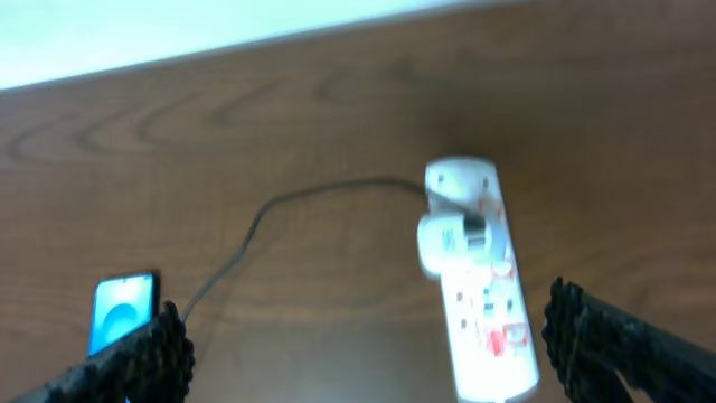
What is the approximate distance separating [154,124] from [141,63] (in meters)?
0.106

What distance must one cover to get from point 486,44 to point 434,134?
12.4 centimetres

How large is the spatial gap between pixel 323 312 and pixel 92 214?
12.46 inches

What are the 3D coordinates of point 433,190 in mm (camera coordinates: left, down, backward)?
(-73, -8, -337)

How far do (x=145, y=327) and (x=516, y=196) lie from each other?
13.34 inches

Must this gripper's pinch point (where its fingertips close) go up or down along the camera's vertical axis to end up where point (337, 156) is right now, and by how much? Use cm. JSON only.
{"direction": "up", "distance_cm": 8.3}

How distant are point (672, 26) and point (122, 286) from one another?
64.1 centimetres

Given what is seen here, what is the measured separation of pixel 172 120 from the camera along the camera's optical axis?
1.501 feet

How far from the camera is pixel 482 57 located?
400 mm

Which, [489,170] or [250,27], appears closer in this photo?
[489,170]

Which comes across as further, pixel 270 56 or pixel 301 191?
pixel 270 56

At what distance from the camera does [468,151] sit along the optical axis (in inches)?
14.67

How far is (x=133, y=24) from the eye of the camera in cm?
43.2

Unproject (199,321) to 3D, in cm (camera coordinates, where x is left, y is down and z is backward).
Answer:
(16.1, 12.6, -37.4)

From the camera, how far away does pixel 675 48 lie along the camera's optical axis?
36.2 cm

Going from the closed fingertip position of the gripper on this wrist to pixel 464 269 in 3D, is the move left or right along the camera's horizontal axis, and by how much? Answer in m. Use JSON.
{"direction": "right", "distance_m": 0.088}

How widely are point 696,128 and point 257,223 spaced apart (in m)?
0.438

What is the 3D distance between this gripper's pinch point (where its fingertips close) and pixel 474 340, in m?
0.240

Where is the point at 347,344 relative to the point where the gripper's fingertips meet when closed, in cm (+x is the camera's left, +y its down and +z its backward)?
(0.7, 10.1, -24.6)

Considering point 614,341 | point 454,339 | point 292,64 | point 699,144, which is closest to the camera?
point 614,341

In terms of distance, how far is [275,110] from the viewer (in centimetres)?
43.2

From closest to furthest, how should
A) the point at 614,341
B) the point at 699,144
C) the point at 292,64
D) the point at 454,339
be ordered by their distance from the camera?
the point at 614,341 < the point at 454,339 < the point at 699,144 < the point at 292,64

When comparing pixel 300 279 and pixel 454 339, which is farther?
pixel 300 279

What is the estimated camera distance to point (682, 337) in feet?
0.966

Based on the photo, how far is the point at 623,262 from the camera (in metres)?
0.318

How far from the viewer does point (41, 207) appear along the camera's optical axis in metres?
0.457

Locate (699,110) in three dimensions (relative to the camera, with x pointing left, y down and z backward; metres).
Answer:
(-0.327, -0.085, -0.341)
